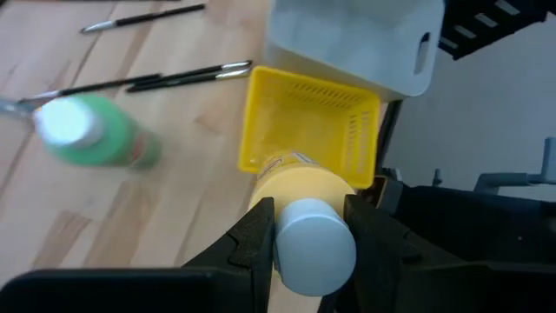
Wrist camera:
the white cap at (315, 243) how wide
0.024 meters
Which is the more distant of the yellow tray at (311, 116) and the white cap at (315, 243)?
the yellow tray
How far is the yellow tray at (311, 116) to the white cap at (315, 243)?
0.290 meters
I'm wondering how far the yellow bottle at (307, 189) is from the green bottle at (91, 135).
0.137 meters
